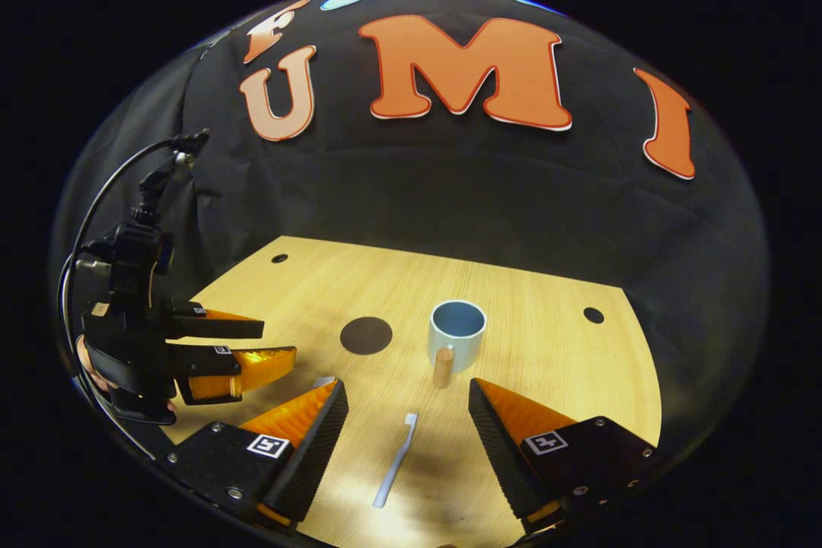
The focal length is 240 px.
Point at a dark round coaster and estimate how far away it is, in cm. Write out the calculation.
Pixel: (366, 333)
Opposite edges: (340, 335), (391, 335)
Size in pixels = 391 − 340 = 51 px
Actual size ≈ 8.3 cm
Distance = focal length × actual size ÷ size in pixels = 240 × 8.3 ÷ 51 = 39.1 cm
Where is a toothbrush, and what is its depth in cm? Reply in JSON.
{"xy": [410, 417], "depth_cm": 24.9}
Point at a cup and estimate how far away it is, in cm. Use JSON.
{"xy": [457, 318], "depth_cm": 31.9}
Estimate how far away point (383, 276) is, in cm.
53.2
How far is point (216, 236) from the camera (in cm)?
53.0
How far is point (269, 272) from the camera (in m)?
0.570
